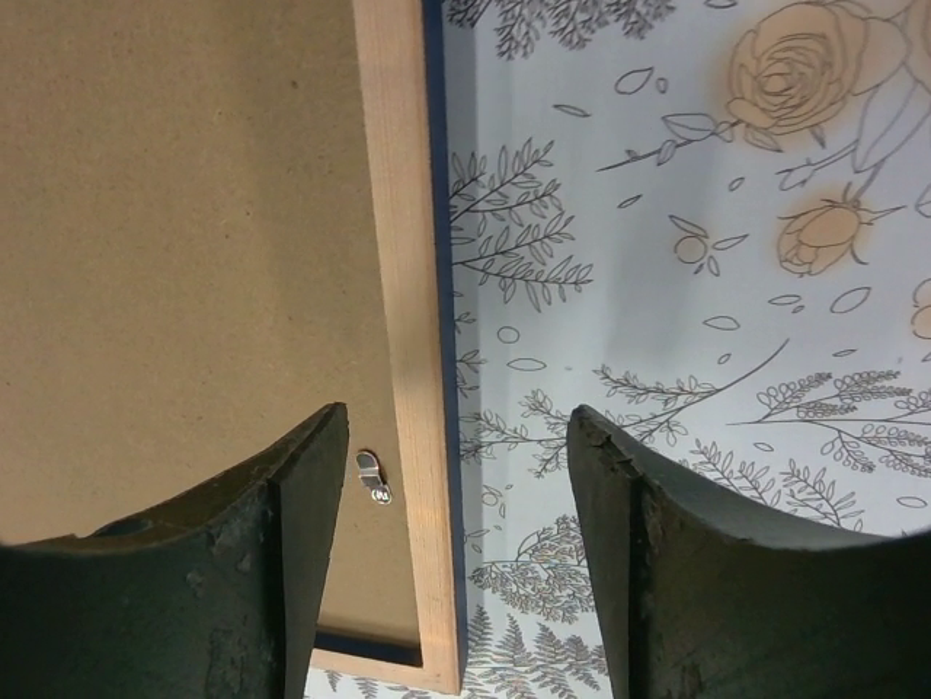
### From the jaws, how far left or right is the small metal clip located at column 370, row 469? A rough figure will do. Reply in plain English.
Roughly 3 centimeters left for the small metal clip located at column 370, row 469.

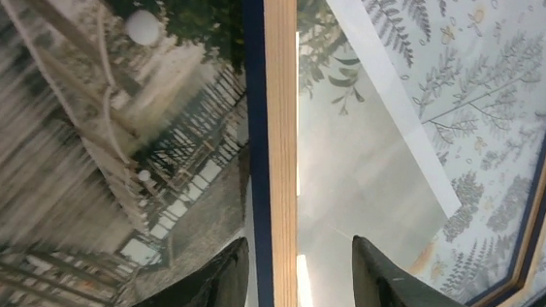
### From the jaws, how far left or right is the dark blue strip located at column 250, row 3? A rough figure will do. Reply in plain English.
Roughly 2 centimeters left for the dark blue strip located at column 250, row 3.

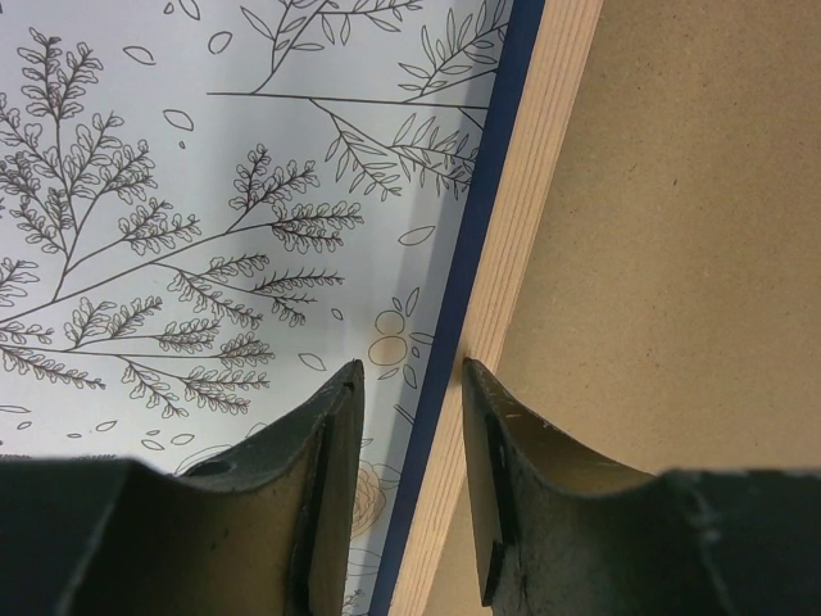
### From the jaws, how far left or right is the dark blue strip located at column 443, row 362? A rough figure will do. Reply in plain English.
Roughly 1 centimeter right for the dark blue strip located at column 443, row 362.

